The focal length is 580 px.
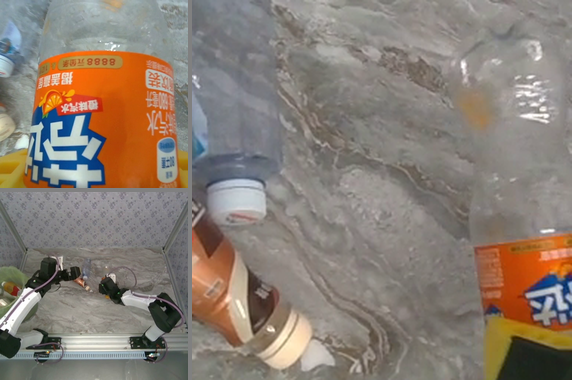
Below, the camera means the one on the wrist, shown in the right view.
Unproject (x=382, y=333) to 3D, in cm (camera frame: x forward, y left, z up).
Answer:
(37.7, 0.0, -9.2)

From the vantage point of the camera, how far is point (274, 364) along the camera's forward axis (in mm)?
319

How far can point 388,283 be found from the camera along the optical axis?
1.286ft

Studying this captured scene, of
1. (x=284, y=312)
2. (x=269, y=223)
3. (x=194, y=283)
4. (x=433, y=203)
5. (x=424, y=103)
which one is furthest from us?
(x=424, y=103)

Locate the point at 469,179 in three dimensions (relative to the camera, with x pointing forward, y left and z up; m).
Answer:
(0.459, -0.069, 0.008)

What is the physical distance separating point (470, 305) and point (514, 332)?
0.13m

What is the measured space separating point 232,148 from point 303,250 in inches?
3.32

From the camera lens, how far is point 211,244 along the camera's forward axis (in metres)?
0.29

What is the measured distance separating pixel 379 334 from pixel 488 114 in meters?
0.16

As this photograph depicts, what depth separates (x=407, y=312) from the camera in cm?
39.1

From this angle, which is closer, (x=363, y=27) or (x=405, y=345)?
(x=405, y=345)

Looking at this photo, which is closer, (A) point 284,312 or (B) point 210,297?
(B) point 210,297

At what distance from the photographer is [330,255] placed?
0.38 m

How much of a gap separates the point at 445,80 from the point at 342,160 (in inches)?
5.21

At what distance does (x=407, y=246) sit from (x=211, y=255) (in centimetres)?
15.6

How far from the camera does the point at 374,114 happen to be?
1.429 feet

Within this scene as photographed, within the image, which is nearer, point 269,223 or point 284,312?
point 284,312

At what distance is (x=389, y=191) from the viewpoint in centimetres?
41.8

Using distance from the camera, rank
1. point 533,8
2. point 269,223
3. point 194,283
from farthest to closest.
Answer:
point 533,8 → point 269,223 → point 194,283

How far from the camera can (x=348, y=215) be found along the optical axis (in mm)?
395

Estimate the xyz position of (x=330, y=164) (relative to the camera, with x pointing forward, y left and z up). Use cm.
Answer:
(40.2, 3.5, 1.7)

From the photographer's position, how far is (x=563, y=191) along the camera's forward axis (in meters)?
0.31

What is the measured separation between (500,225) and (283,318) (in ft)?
0.42
